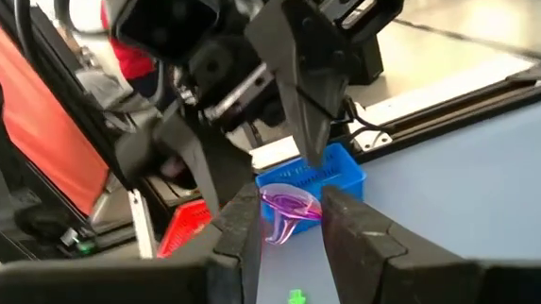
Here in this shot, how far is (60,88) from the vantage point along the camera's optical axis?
1.536 ft

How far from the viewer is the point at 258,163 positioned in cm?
69.4

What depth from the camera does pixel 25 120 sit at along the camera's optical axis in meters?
2.199

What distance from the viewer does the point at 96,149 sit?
52.2cm

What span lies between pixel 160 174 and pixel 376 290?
16.7 cm

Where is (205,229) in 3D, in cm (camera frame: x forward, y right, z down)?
(7.2, -1.5, 1.8)

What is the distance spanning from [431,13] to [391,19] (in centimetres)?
437.9

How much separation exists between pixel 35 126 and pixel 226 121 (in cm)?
271.4

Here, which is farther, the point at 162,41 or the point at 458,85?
the point at 458,85

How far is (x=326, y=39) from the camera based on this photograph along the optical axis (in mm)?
149

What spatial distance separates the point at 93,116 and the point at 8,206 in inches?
9.65

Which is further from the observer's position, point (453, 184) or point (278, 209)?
point (453, 184)

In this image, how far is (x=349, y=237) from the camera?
0.253 ft

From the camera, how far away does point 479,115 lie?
20.60 inches

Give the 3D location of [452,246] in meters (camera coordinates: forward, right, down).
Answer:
(0.361, 0.212, 0.110)

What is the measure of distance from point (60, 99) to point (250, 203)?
0.517 m

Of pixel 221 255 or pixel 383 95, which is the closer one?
pixel 221 255

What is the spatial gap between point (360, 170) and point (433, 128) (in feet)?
0.615

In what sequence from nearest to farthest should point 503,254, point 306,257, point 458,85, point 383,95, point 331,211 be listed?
1. point 331,211
2. point 503,254
3. point 306,257
4. point 458,85
5. point 383,95

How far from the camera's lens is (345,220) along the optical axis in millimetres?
80

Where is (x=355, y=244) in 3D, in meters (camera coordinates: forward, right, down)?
(0.074, 0.020, 0.022)

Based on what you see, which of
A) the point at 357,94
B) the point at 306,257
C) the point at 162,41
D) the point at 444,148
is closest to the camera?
the point at 162,41

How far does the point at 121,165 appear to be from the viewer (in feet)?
0.638
